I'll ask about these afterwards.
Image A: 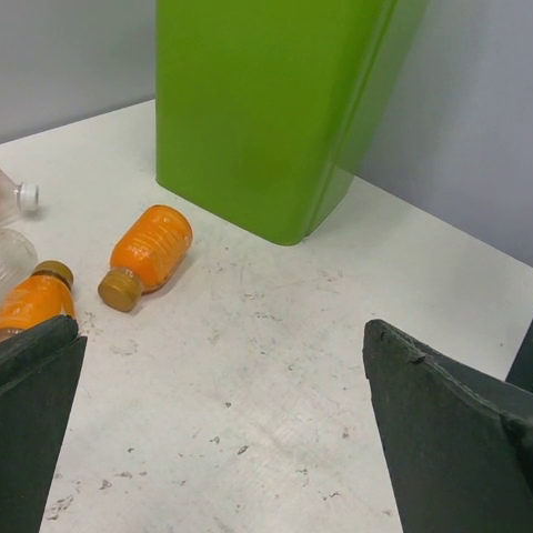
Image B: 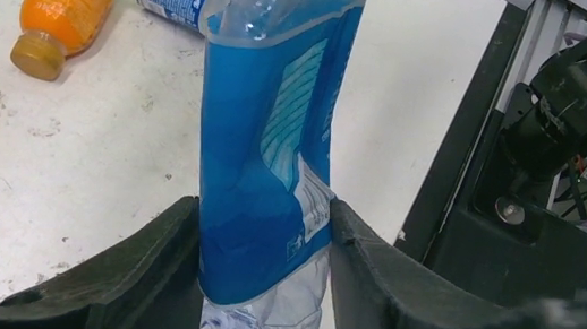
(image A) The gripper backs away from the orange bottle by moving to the right.
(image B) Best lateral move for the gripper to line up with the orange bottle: left.
